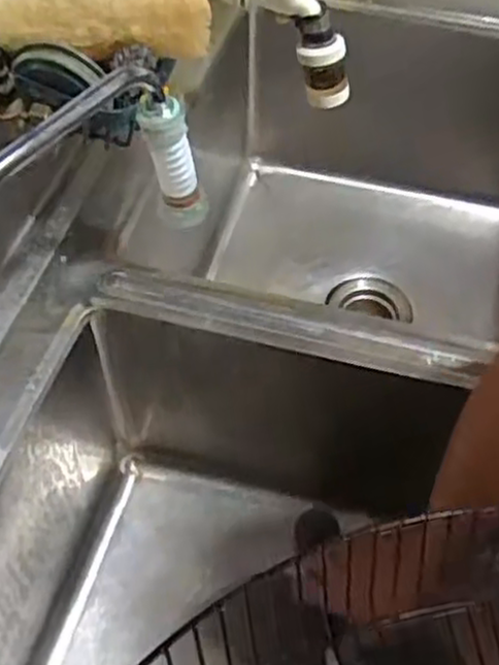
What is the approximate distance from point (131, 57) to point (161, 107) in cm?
6.2

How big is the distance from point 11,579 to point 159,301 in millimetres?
251

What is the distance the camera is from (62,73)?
55.2cm

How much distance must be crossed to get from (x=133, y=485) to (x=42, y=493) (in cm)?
19.0

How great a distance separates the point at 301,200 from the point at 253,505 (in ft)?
1.455

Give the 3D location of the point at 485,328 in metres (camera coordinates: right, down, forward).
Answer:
(0.311, -0.006, 0.992)

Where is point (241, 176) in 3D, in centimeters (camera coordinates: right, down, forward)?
(-1.0, -22.5, 109.1)

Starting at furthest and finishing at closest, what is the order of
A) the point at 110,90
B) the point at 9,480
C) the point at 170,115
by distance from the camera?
the point at 9,480, the point at 170,115, the point at 110,90

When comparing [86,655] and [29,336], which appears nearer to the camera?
[29,336]

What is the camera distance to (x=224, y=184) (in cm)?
109.4

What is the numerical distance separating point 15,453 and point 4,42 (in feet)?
0.989

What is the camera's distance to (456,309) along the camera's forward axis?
1001 millimetres

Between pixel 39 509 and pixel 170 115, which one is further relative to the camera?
pixel 39 509

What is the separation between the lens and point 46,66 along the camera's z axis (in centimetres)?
54.9

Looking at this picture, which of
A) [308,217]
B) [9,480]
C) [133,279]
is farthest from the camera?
[308,217]

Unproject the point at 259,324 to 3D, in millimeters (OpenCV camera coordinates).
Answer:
(9, -8, 632)

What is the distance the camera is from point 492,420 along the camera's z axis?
1.599 feet

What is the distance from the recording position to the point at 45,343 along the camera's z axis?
0.631m

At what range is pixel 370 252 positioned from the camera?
1.032 metres

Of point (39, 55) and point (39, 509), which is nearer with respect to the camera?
point (39, 55)

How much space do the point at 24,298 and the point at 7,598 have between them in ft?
0.794

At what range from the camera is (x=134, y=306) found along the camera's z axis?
64.0 cm

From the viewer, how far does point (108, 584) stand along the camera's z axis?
0.778m
